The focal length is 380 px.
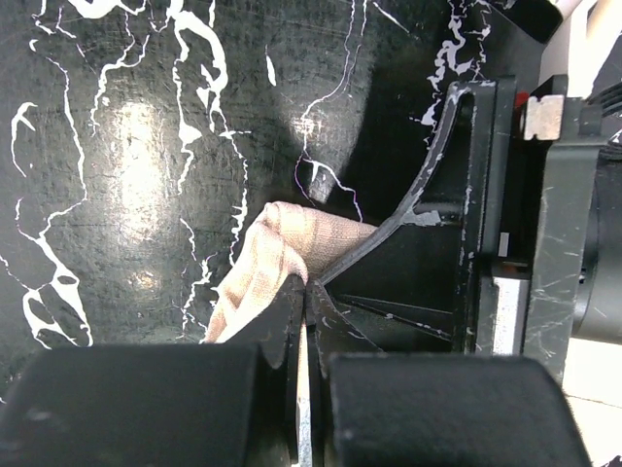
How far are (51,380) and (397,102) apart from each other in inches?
5.91

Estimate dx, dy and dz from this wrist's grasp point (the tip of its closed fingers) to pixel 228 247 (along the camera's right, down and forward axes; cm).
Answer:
(-3.5, -1.5, 1.6)

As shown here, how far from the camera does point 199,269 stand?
167 mm

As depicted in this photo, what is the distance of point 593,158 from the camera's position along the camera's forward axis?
8.4cm

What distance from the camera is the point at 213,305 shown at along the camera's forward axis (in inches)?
6.88

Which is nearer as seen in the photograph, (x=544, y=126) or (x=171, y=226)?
(x=544, y=126)

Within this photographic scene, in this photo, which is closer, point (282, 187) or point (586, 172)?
point (586, 172)

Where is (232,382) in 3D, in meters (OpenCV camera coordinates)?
(-0.009, 0.017, 0.044)

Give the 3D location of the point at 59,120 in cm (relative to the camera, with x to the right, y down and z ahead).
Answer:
(-9.3, -4.3, 13.7)

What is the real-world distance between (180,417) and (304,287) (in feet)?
0.33

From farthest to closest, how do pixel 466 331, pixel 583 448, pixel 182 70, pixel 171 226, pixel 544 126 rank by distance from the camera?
pixel 171 226 → pixel 182 70 → pixel 466 331 → pixel 544 126 → pixel 583 448

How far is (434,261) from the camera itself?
12.8 cm

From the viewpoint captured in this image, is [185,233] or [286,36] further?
[185,233]

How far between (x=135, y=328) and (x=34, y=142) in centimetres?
8.7

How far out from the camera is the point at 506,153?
10.1cm

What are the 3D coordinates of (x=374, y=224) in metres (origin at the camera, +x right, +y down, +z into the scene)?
(0.028, -0.006, 0.172)

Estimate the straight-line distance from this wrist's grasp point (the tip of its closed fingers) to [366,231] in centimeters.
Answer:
3.6

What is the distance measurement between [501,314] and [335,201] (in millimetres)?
83

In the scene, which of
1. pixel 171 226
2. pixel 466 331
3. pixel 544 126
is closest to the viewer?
pixel 544 126

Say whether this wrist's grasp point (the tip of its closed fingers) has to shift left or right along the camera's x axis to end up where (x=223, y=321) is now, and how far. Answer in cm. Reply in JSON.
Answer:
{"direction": "left", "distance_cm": 3.6}

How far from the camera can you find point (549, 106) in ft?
0.28

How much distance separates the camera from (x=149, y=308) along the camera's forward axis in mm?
170

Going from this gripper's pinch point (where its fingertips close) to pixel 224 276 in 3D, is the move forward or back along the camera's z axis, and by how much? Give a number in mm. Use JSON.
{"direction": "forward", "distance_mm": 21}

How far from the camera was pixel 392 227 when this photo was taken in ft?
0.42

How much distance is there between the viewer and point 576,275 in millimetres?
91

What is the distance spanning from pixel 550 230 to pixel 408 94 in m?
0.09

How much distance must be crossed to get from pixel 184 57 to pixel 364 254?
0.317 feet
